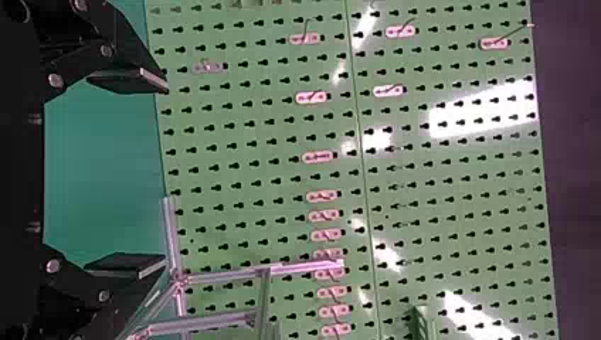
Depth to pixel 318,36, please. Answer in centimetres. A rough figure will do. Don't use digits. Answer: seventy-seven centimetres
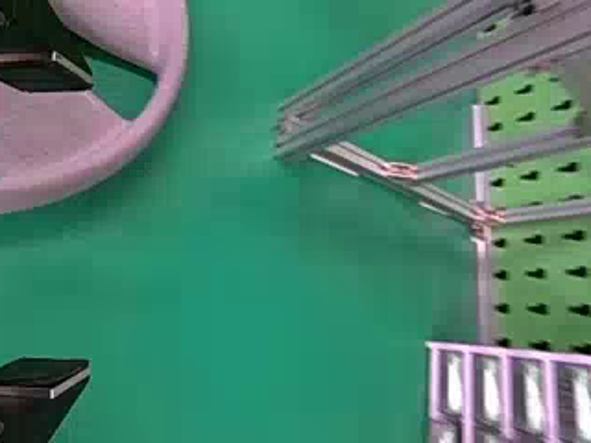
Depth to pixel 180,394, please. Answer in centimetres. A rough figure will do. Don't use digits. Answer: thirty centimetres
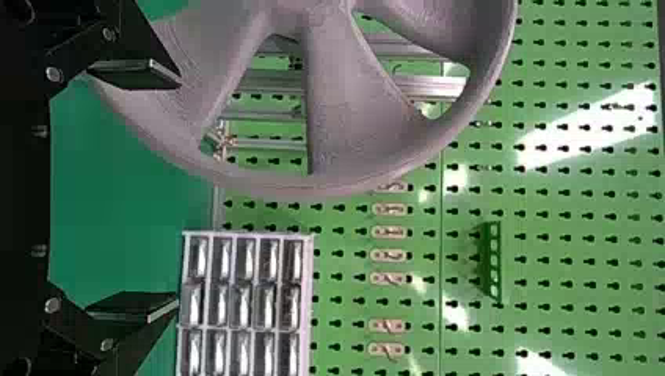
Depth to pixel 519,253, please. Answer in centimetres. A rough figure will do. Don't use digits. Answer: seventy-three centimetres
